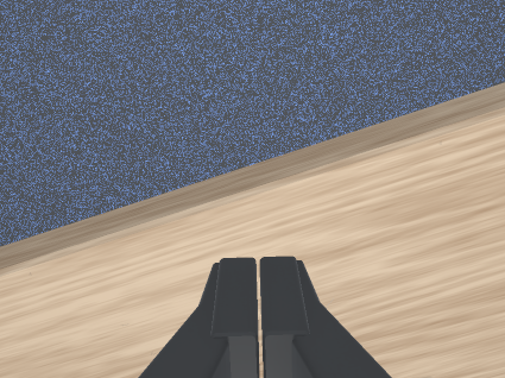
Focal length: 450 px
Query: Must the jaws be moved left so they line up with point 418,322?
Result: No.
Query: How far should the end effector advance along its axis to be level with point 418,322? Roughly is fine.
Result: About 5 cm.
